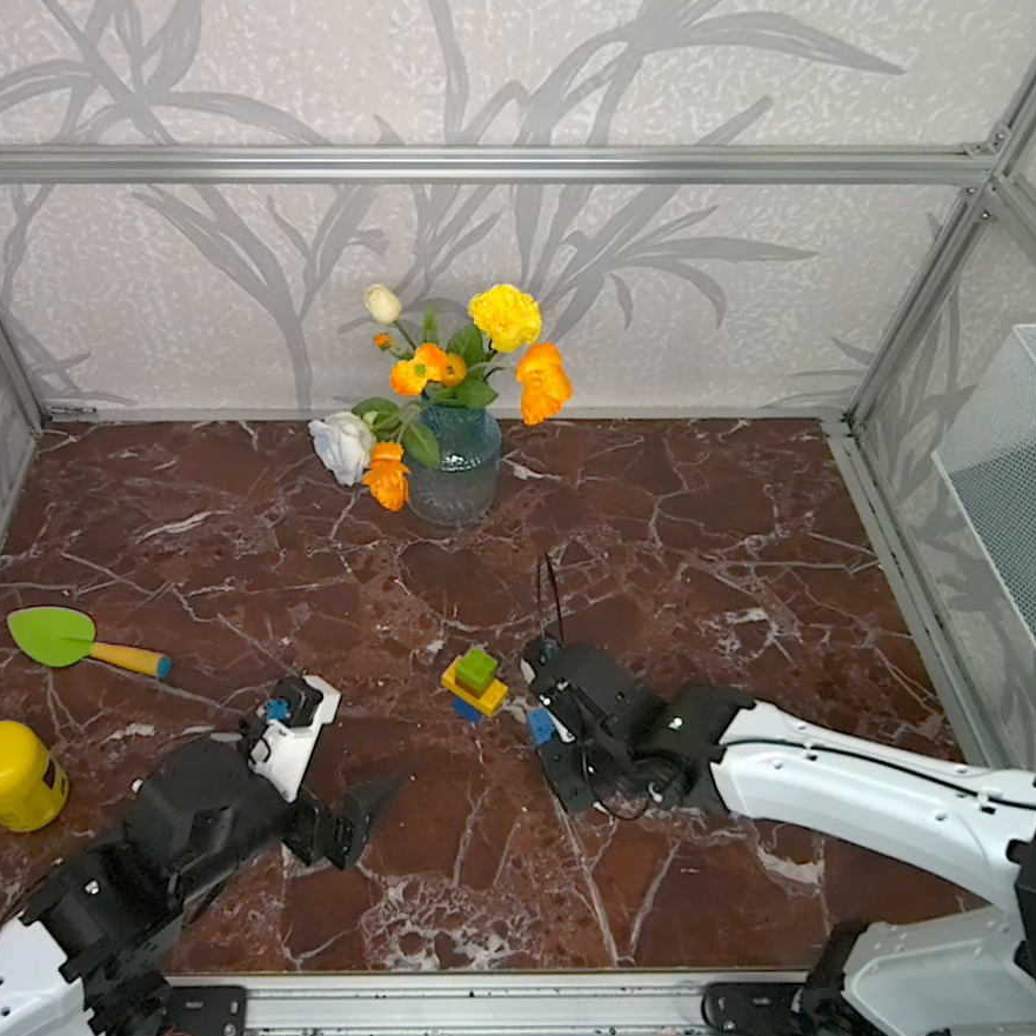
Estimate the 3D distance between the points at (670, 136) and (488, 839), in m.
0.778
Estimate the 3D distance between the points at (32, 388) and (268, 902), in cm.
77.8
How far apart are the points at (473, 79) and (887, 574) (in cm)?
76.8
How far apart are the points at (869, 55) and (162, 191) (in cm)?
77.5
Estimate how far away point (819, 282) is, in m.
1.118
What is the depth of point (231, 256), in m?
1.077
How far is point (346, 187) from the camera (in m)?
1.009
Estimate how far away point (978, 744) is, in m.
0.950
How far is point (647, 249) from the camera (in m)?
1.076
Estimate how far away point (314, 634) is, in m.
1.015
